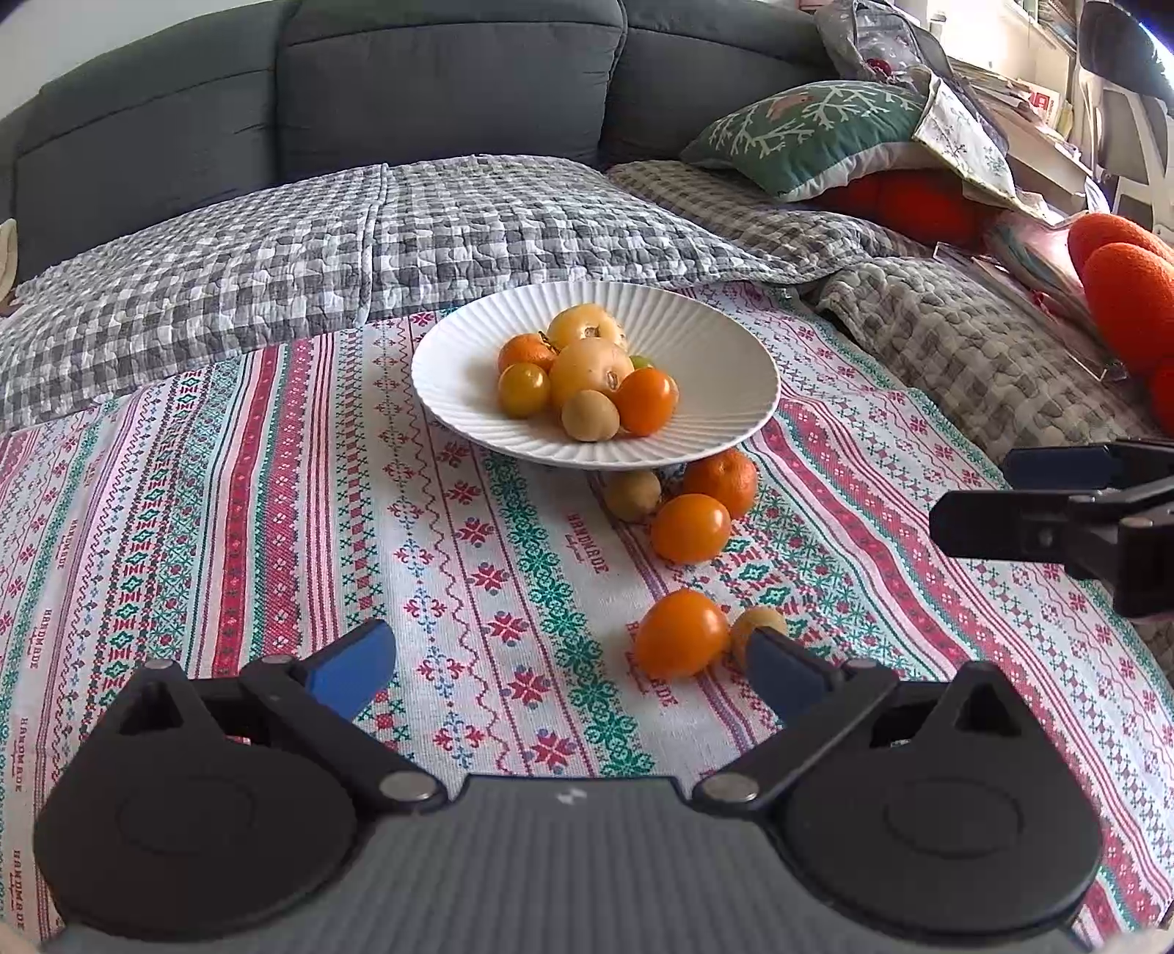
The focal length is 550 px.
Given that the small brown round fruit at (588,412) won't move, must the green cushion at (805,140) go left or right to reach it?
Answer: left
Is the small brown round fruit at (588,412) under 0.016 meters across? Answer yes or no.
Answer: No
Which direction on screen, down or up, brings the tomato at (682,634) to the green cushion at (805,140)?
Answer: up
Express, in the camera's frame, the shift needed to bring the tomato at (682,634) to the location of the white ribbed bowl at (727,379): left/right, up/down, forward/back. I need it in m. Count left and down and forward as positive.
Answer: [-0.054, -0.124, 0.121]
